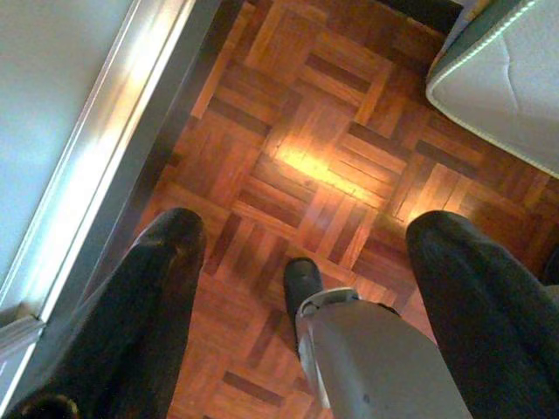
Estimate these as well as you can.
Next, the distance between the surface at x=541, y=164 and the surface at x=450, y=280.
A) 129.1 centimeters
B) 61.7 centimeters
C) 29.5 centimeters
B)
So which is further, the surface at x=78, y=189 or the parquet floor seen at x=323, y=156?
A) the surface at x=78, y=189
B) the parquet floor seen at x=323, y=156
B)
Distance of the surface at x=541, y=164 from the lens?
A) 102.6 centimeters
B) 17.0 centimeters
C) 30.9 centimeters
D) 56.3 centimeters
D)
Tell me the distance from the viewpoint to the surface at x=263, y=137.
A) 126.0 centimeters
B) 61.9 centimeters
B)
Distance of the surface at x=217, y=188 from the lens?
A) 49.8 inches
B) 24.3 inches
B)
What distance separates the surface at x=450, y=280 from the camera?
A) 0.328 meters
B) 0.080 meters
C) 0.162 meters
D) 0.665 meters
B)
